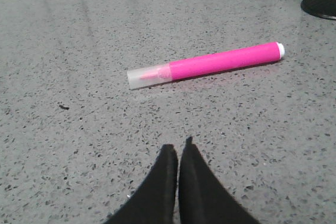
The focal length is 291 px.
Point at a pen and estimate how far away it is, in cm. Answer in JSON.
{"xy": [205, 65], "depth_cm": 23.3}
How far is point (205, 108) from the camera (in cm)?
20.4
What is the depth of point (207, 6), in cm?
36.7
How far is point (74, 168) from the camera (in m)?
0.172
